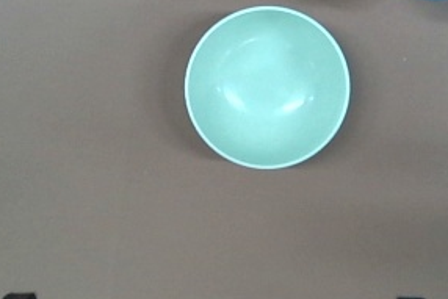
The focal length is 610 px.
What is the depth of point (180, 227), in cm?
57.1
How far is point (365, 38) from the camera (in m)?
0.548
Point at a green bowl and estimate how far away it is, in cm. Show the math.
Position in the image: (267, 75)
Endpoints: (185, 87), (348, 87)
Span in pixels = 348 - 185 = 163 px
True span: about 13.5 cm
Distance from the camera = focal length * true span / span in pixels = 610 * 13.5 / 163 = 50.5 cm
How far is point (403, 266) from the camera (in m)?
0.581
